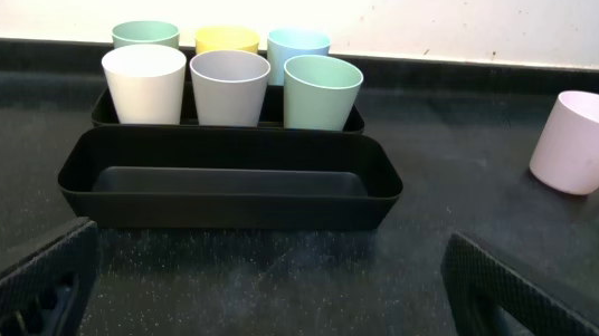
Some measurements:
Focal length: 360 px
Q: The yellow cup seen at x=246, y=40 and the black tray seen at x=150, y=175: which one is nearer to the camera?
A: black tray
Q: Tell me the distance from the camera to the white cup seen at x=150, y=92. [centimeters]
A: 33.0
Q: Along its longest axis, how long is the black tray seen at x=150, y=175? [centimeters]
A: 27.0
